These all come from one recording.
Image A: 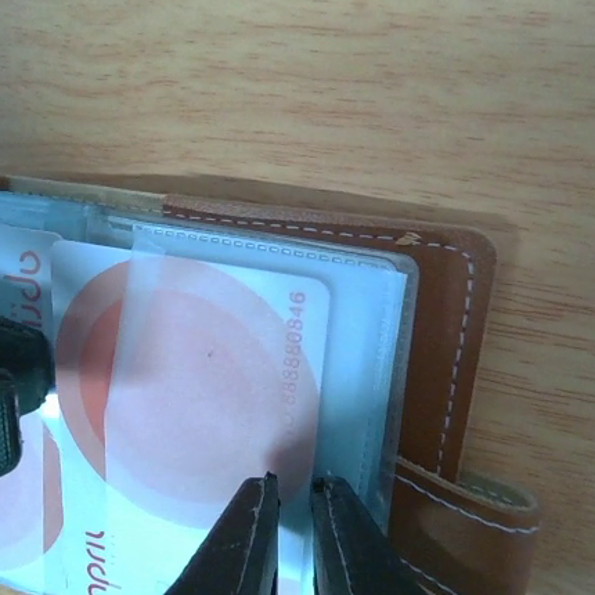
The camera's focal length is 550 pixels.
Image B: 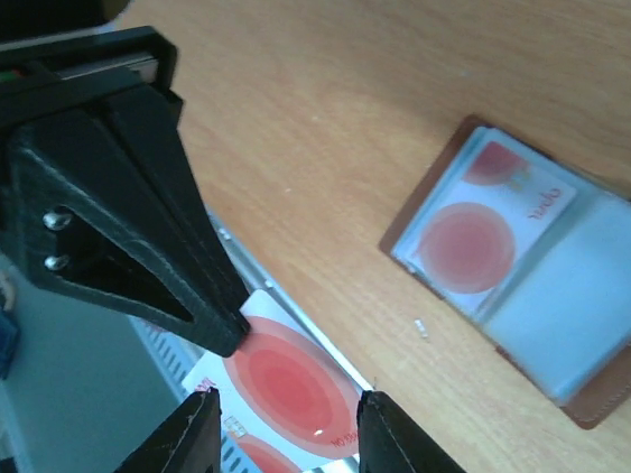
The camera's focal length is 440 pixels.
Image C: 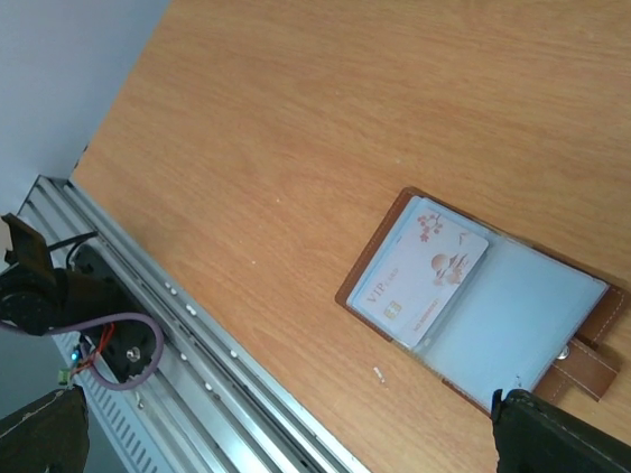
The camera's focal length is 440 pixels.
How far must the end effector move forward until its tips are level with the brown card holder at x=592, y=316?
0.137 m.
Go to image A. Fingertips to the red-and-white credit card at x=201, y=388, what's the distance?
0.027 m.
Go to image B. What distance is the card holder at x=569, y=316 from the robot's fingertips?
0.177 m.
